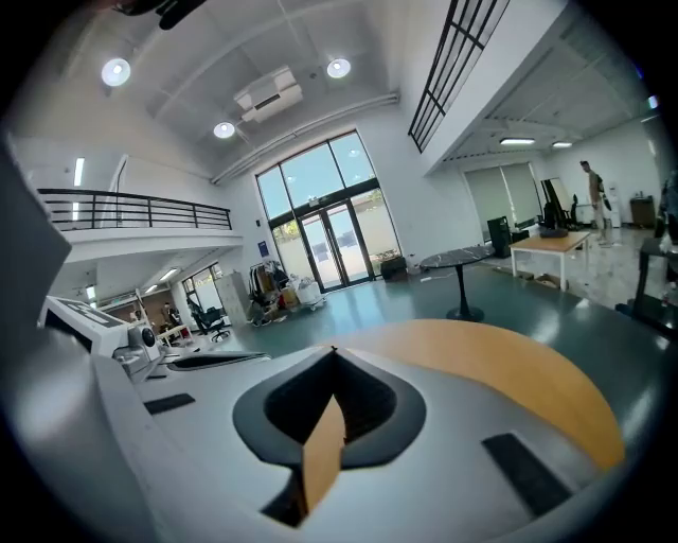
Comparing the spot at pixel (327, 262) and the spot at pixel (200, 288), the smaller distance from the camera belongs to the spot at pixel (327, 262).
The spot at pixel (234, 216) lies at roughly 443 centimetres from the camera.
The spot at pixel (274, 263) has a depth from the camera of 426 centimetres.
